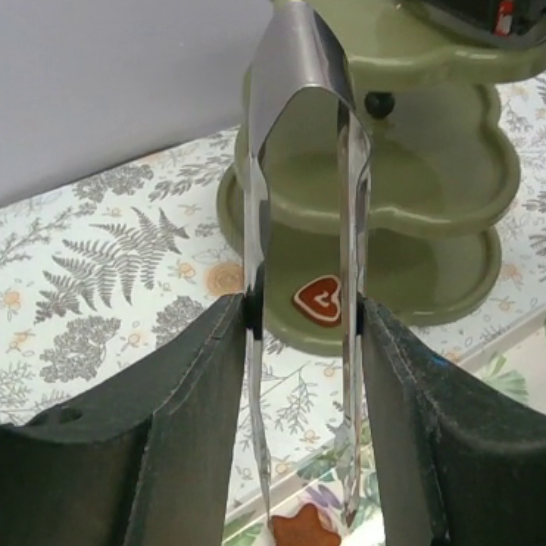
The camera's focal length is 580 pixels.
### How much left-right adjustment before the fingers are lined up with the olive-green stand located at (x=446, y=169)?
right 10.4cm

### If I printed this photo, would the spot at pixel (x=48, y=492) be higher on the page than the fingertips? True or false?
false

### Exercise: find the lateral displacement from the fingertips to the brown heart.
right 0.6cm

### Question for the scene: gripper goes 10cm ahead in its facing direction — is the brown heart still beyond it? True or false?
true

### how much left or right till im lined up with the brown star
left 0.3cm

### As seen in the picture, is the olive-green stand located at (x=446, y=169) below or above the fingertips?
above

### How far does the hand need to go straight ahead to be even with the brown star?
roughly 1.3cm

